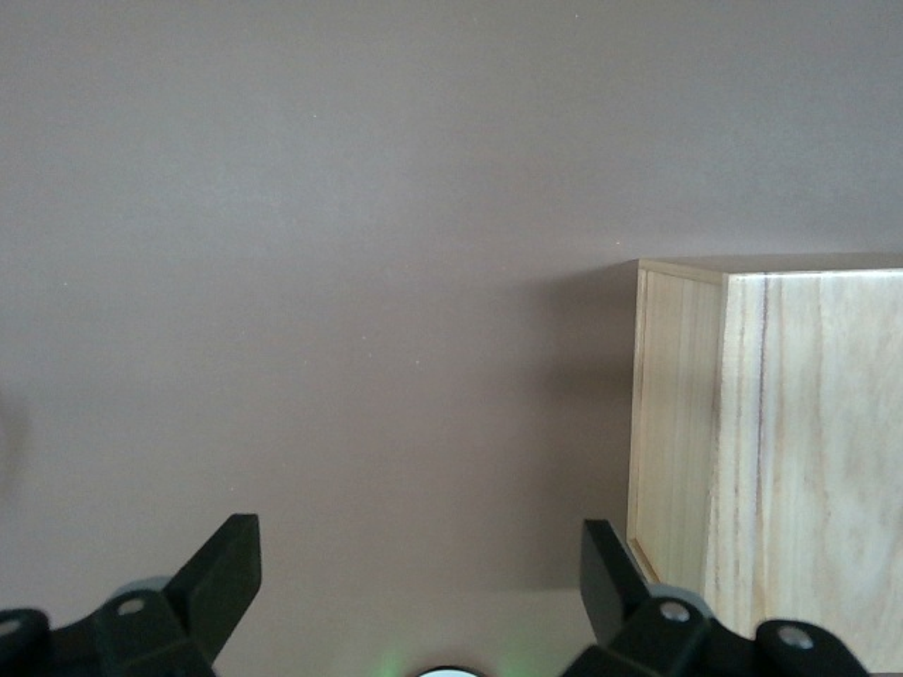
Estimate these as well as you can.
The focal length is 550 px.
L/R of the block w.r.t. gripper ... Right.
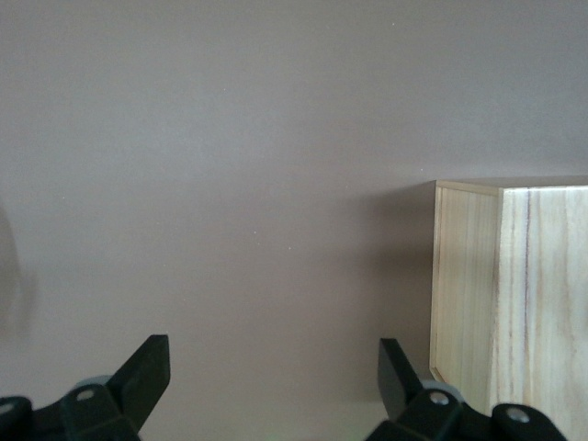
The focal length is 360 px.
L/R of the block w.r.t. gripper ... Right.
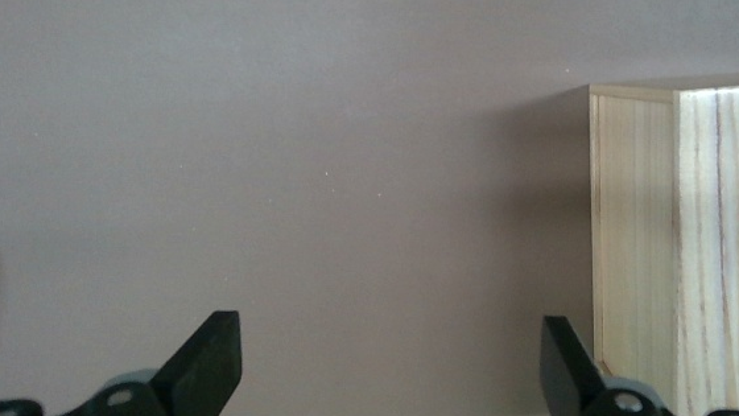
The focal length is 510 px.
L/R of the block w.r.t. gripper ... Right.
